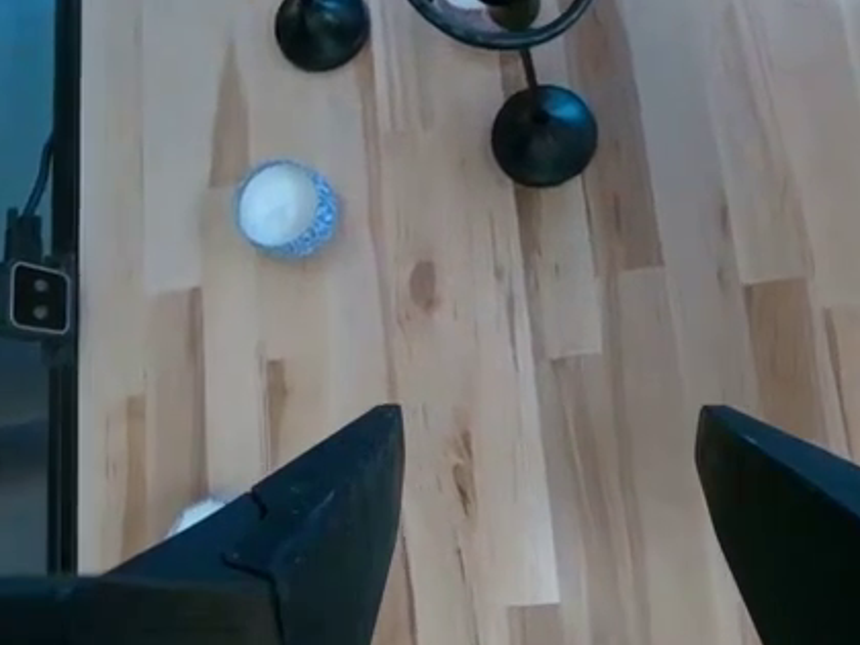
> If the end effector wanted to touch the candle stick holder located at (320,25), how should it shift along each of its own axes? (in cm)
You'd move 13.5 centimetres to the left, 8.5 centimetres up and 40.0 centimetres forward.
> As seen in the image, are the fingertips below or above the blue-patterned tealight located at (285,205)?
The fingertips appear below the blue-patterned tealight located at (285,205) in the image.
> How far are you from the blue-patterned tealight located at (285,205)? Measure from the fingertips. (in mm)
It's 361 millimetres.
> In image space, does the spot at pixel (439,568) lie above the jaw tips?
No.
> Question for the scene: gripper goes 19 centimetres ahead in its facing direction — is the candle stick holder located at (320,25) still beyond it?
yes
